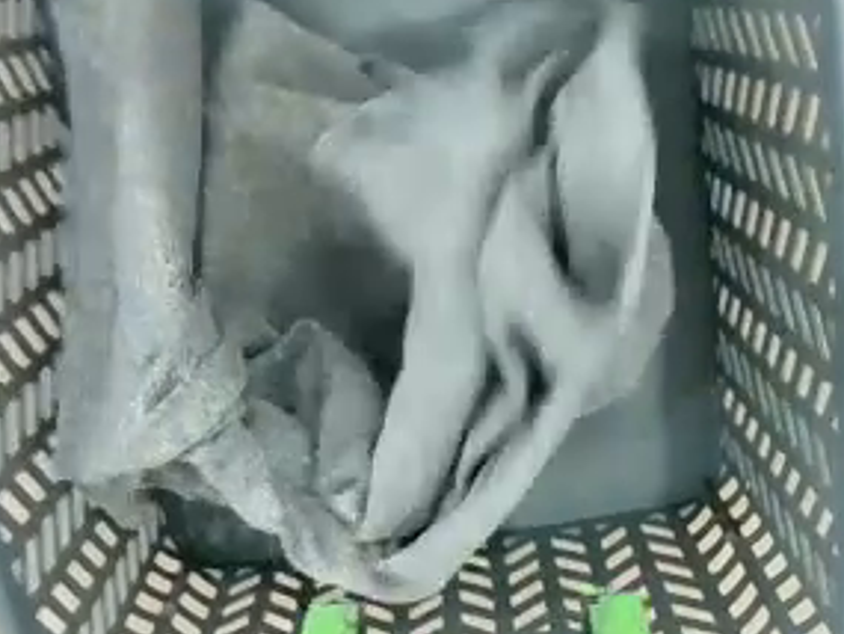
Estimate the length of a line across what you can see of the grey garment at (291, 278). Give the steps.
Actual size: about 16.7 cm
Edges: (73, 251), (661, 325)
Size in the image = sqrt((661 - 73)^2 + (325 - 251)^2) = 593 px
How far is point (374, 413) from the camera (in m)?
0.284
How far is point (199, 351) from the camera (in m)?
0.251
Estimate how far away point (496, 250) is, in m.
0.262
